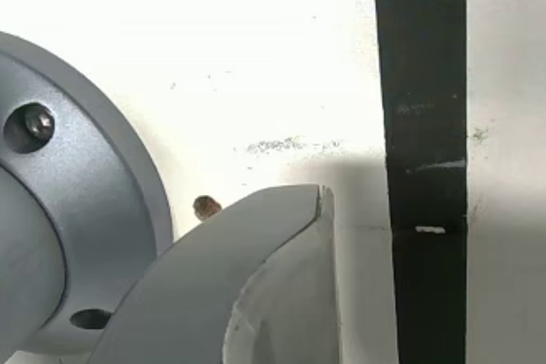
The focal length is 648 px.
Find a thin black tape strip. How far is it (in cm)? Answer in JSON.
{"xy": [419, 151], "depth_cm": 16.1}
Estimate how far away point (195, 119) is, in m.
0.17
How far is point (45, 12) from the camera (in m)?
0.17
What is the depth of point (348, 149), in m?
0.17
